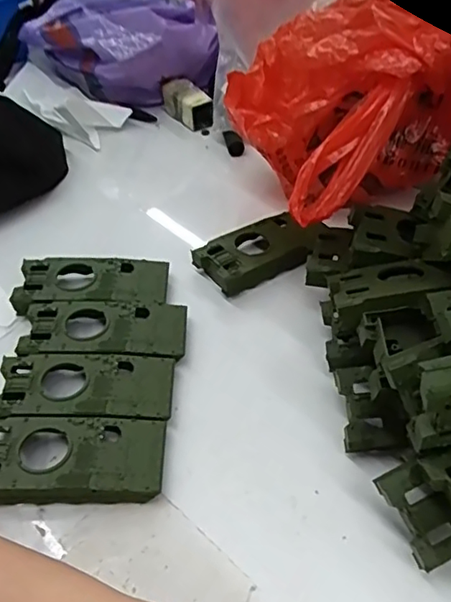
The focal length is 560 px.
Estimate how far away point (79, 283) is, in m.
0.388
